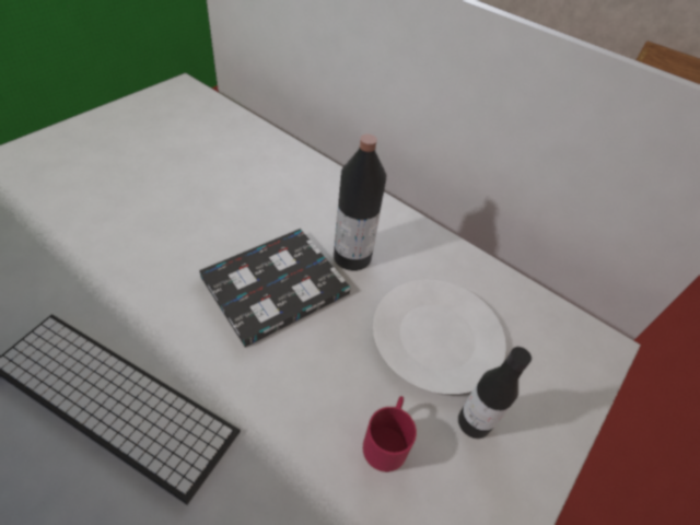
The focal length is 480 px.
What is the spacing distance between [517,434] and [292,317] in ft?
1.504

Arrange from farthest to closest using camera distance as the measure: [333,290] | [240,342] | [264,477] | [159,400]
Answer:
[333,290] > [240,342] > [159,400] > [264,477]

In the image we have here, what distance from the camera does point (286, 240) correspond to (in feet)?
3.453

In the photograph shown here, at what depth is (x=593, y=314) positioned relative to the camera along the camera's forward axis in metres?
1.173

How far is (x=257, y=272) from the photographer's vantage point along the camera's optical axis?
0.985m

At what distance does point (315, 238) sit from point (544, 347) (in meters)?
0.539

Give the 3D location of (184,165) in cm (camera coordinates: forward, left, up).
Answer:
(122.9, 42.7, 25.0)

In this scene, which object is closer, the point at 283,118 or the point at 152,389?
the point at 152,389

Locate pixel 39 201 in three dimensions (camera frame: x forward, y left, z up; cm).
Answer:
(109.9, 71.5, 14.0)

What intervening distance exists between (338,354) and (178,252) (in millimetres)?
424

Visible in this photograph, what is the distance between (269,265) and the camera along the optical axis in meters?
1.001

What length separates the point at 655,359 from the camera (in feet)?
6.866

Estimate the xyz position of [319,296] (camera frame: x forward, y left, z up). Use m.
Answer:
(0.958, 0.060, -0.069)

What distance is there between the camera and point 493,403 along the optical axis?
2.367ft

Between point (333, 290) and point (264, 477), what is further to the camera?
point (333, 290)

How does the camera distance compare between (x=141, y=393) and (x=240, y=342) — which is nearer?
(x=141, y=393)

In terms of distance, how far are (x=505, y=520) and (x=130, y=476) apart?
584 mm

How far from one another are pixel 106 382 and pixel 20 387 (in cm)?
13.7

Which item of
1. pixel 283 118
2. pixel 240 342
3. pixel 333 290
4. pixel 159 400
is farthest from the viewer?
pixel 283 118

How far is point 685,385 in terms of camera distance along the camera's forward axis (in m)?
2.018

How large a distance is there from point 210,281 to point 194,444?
0.323 meters

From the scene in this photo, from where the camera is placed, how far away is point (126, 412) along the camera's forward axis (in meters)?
0.780

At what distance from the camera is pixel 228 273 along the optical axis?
976 mm
